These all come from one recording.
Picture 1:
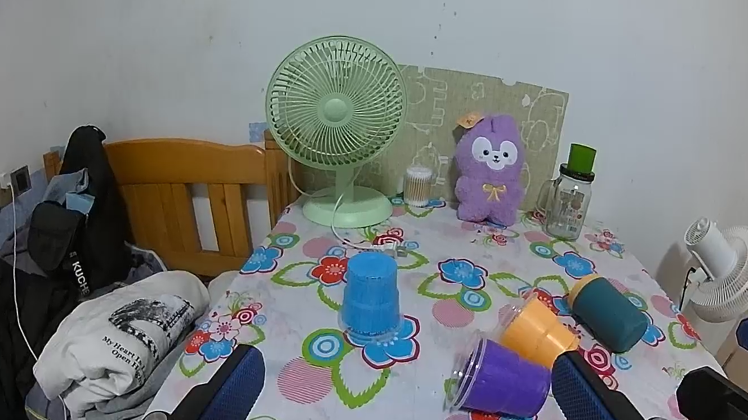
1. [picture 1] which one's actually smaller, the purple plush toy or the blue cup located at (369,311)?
the blue cup
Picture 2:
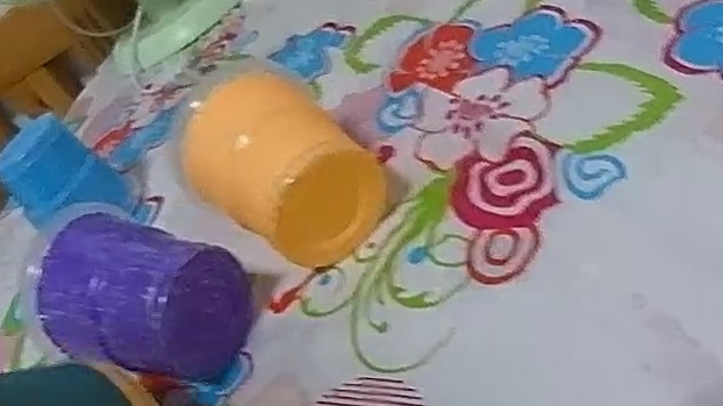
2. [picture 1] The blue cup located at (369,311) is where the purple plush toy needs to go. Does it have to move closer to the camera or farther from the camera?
closer
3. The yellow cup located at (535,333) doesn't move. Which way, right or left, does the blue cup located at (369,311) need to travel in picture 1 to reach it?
right
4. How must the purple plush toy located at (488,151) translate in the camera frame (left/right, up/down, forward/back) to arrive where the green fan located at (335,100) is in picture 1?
10.2 inches left; 1.0 inches up; 6.9 inches back
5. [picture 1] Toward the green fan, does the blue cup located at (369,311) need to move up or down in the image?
up
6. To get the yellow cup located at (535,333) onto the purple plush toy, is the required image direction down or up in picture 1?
up
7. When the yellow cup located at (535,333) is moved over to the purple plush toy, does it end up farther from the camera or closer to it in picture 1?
farther
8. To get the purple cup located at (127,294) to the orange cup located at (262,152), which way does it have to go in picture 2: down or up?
up
